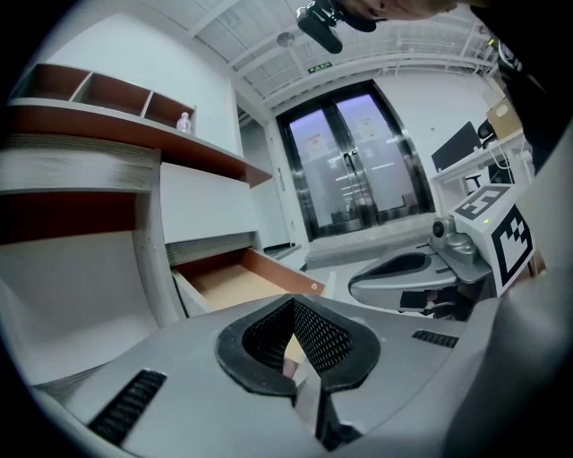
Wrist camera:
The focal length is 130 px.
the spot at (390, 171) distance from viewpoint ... 155 centimetres
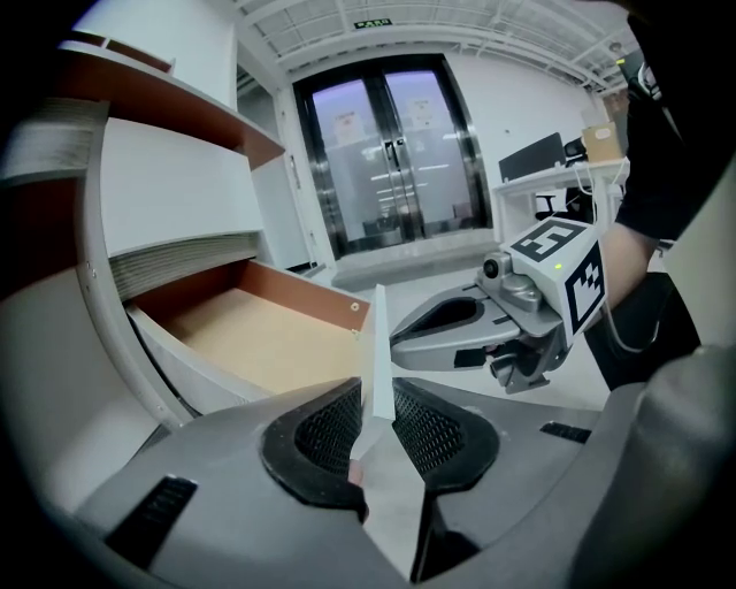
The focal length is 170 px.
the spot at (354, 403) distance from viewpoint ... 9 centimetres
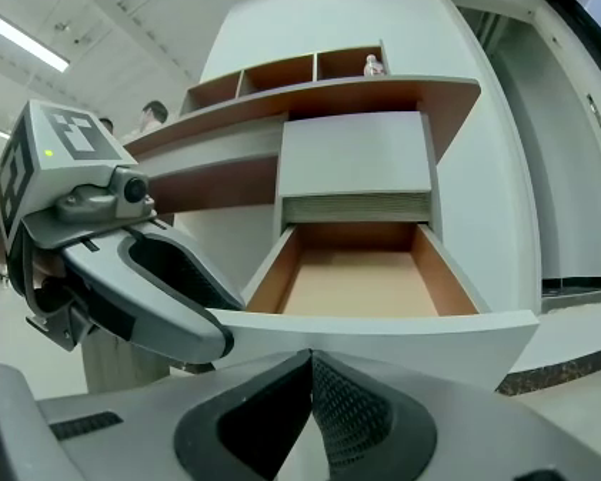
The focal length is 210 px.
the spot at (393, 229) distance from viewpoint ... 31 centimetres
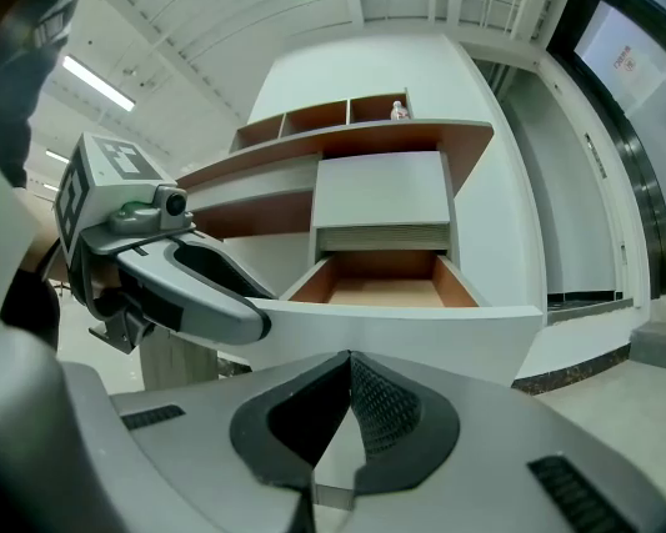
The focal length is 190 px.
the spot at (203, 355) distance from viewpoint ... 68 centimetres
